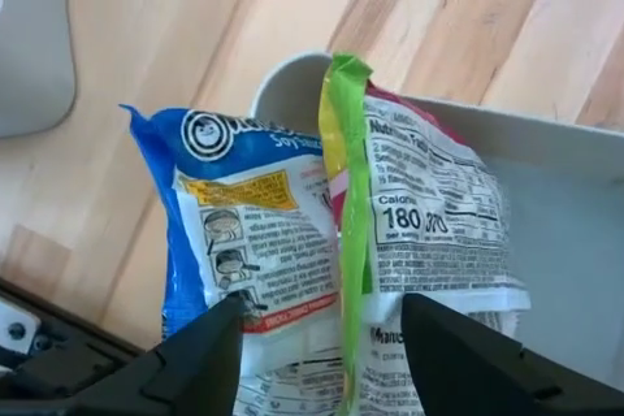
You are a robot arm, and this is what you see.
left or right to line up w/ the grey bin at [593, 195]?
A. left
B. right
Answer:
B
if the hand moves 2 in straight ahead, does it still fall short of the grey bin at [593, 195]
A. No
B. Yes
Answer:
B
